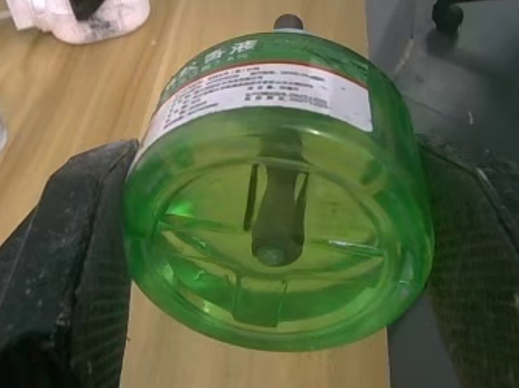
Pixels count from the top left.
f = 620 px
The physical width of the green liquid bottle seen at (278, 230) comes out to 42mm.
